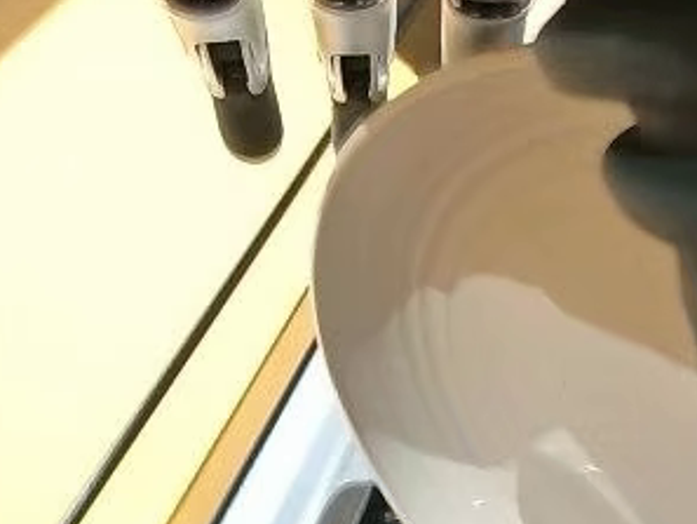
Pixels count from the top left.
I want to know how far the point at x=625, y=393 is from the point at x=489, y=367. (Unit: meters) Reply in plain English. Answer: A straight line from the point at x=625, y=393 to the point at x=489, y=367 would be 0.035 m long.
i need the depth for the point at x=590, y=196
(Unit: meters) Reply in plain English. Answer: The distance from the camera to the point at x=590, y=196 comes out to 0.153 m.
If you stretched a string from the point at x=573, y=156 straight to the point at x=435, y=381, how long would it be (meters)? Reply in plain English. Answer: Measured in 3D, the distance from the point at x=573, y=156 to the point at x=435, y=381 is 0.081 m.
